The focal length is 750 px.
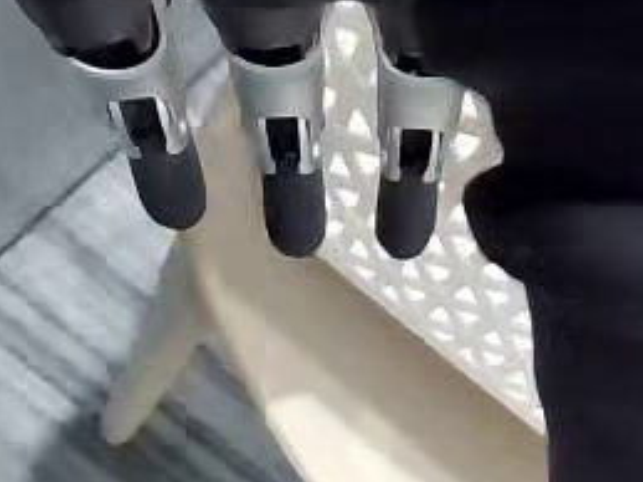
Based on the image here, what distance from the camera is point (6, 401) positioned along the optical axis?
0.567m

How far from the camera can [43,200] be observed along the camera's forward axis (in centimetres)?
59.6

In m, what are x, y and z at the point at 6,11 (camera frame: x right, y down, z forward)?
(-0.145, -0.105, 0.403)

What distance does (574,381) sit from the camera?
63mm

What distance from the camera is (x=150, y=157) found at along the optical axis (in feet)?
0.520

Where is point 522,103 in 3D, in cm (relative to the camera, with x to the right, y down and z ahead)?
(1.6, -1.1, 5.9)

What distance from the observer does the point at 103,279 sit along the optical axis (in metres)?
0.611

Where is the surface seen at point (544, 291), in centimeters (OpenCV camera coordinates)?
(1.8, 0.4, 6.0)

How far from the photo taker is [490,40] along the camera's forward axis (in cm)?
5.9

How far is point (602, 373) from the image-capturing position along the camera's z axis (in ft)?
0.195

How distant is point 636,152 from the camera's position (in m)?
0.053

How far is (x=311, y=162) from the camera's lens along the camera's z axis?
163 mm
